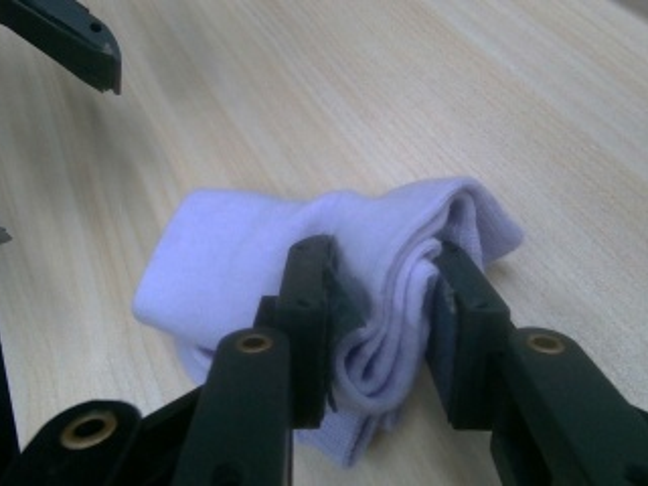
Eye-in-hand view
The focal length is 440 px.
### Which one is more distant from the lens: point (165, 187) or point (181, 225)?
Point (165, 187).

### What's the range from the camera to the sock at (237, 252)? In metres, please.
0.095 m.

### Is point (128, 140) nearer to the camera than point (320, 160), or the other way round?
Point (320, 160).

